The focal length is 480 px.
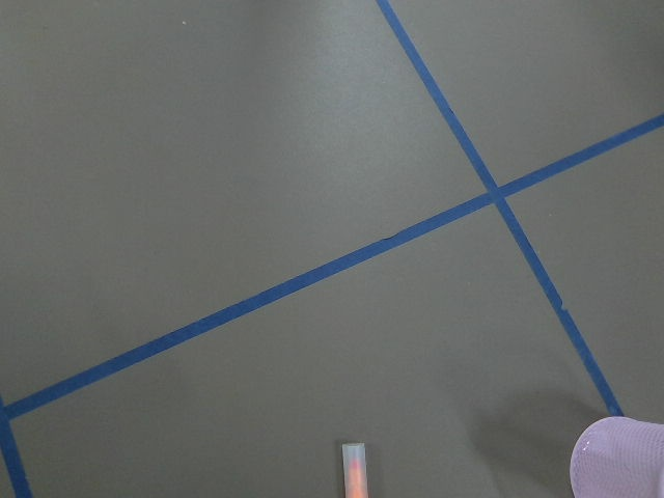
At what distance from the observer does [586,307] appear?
38.0cm

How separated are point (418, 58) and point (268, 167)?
0.166m

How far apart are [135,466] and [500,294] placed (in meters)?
0.293

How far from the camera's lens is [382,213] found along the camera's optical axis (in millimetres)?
385

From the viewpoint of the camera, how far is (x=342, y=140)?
39.7 centimetres

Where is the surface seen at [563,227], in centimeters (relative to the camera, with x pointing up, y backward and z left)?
(1.9, -39.4, -19.0)

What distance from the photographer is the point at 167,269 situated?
1.187 ft

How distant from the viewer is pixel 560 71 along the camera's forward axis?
43.0 cm

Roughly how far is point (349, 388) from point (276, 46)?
290mm

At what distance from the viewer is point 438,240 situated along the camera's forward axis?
38.4 cm

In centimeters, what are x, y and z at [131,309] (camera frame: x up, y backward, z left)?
(-4.3, -35.3, 14.7)

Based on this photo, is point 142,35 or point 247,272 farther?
point 142,35

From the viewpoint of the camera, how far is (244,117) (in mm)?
396

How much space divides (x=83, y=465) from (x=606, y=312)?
0.401 m

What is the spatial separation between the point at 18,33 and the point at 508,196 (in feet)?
1.408

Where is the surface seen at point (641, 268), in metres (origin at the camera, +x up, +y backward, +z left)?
(-0.014, -0.391, -0.252)

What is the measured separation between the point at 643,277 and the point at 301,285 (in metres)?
0.277

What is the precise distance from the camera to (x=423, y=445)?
346 millimetres

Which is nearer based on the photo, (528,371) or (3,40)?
(528,371)

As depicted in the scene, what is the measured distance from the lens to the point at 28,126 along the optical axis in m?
0.380

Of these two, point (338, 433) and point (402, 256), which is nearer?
point (338, 433)
